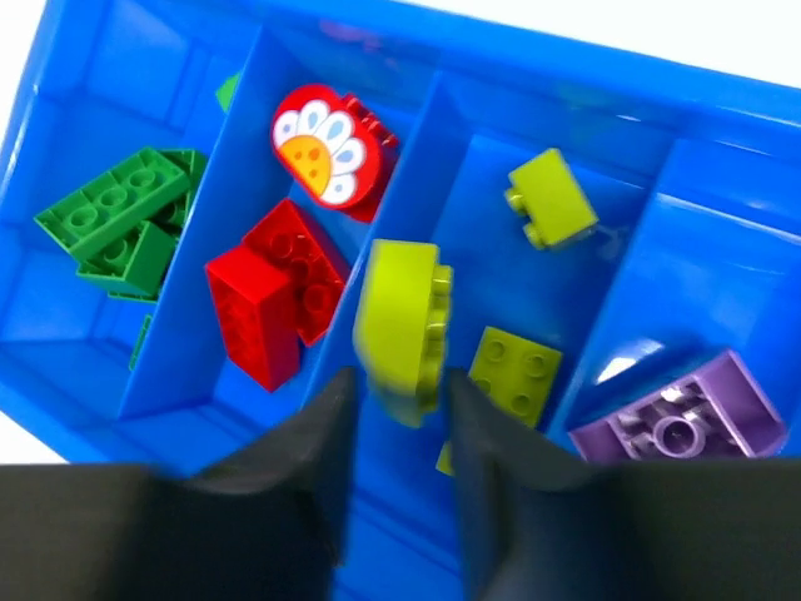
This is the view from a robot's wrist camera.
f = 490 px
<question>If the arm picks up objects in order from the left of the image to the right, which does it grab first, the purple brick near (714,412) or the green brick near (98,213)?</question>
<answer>the green brick</answer>
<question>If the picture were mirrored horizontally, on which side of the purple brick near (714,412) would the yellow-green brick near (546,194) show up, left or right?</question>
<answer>right</answer>
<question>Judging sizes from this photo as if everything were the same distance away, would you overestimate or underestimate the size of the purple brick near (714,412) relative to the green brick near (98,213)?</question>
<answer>overestimate</answer>
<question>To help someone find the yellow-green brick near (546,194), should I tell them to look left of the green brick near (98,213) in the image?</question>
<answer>no</answer>
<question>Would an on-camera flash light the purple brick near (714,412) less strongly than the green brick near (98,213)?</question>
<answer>no</answer>
